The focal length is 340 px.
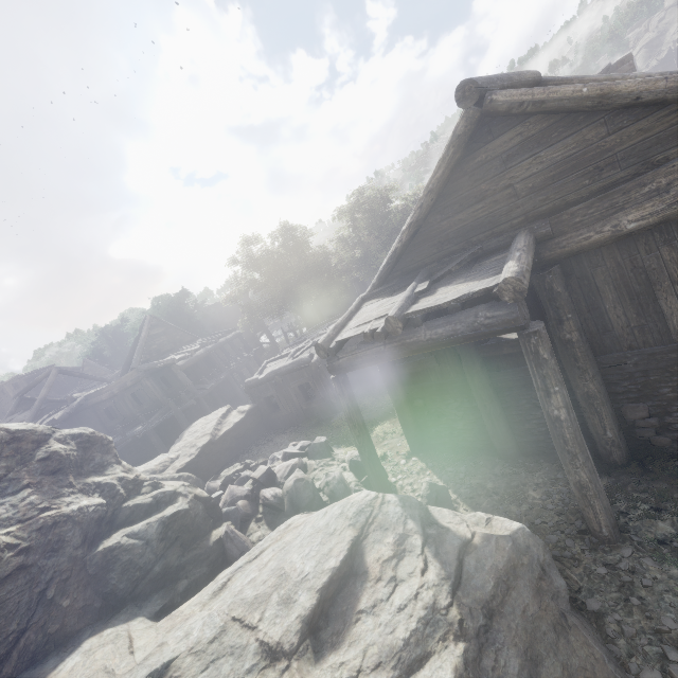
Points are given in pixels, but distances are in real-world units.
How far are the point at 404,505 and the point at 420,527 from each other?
1.52 feet

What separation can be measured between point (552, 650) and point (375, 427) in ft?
28.8

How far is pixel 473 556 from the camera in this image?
5145mm

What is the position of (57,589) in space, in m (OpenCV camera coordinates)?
(-4.84, 4.31, 5.84)

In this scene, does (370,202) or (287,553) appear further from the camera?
(370,202)

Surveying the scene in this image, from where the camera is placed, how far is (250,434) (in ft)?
56.3

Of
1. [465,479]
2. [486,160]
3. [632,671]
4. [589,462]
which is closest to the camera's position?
[632,671]

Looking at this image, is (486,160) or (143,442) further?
(143,442)

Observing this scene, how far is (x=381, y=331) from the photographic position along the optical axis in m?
6.93

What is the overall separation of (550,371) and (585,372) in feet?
6.77

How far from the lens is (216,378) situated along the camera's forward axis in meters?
24.3

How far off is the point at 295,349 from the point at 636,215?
14899 millimetres

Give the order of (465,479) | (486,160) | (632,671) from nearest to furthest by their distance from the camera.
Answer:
(632,671) → (486,160) → (465,479)

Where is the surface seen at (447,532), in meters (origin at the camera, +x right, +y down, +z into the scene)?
(1.77, 3.16, 5.54)

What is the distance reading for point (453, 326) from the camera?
5961 millimetres

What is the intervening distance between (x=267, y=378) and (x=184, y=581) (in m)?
9.96

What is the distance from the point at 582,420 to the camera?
24.0 ft

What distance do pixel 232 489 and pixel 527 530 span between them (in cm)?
773

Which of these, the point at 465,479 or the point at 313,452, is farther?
the point at 313,452

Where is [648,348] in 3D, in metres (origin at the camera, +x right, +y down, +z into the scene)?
(5.65, 0.16, 6.18)

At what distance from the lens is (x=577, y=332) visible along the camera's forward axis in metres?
6.56

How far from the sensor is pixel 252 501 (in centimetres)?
972

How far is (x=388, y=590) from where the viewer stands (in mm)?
4957
